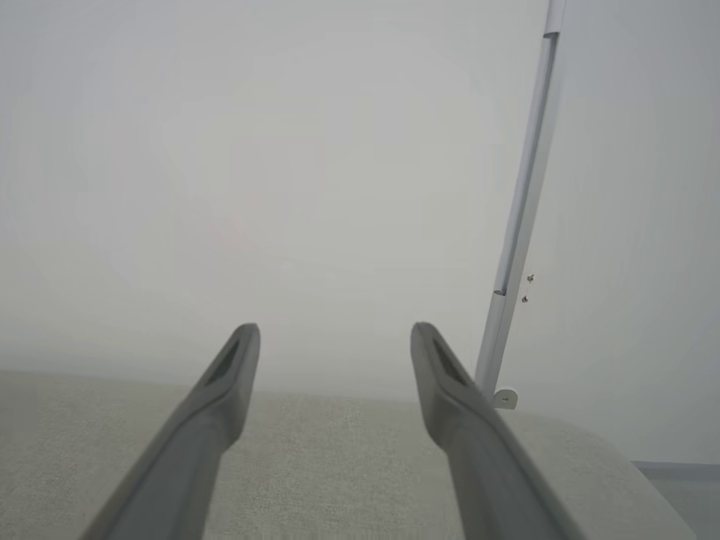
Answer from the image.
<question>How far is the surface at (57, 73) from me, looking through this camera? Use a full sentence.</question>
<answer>In this image, the depth of the surface at (57, 73) is roughly 18.6 inches.</answer>
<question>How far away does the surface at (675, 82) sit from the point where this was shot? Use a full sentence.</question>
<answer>The surface at (675, 82) lies at roughly 22.5 inches from the camera.</answer>
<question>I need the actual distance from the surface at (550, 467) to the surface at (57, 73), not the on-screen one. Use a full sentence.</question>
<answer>From the surface at (550, 467) to the surface at (57, 73) it is 31.0 inches.</answer>
